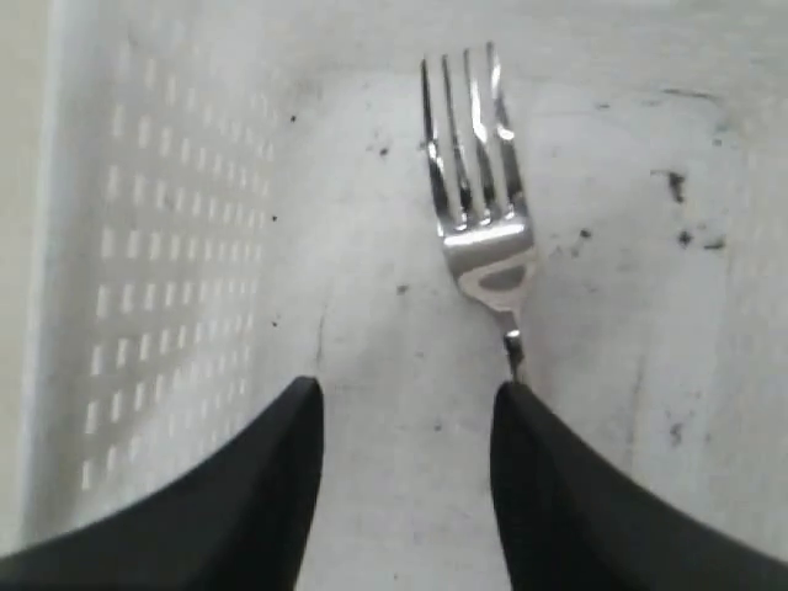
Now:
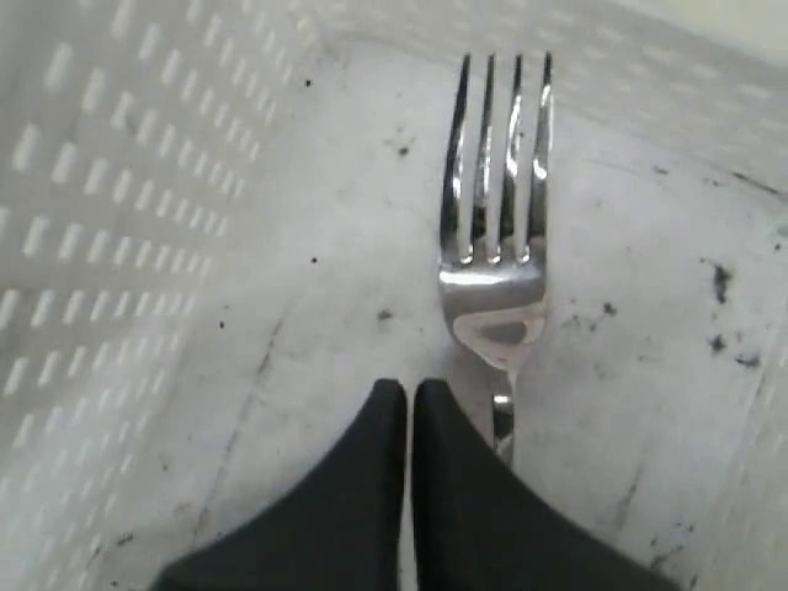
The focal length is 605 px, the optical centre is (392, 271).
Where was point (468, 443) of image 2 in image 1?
on the gripper
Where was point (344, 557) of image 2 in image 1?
on the gripper
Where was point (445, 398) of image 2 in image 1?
on the gripper
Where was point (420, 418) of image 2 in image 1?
on the gripper
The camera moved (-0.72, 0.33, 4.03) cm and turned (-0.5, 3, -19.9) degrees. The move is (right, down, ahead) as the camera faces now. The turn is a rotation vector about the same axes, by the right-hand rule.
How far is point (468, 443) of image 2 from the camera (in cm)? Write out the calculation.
In image 1: it moves with the camera, so can't triangulate
Estimated depth ≈ 9.0 cm
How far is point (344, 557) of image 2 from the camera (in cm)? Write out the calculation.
In image 1: it moves with the camera, so can't triangulate
Estimated depth ≈ 5.9 cm
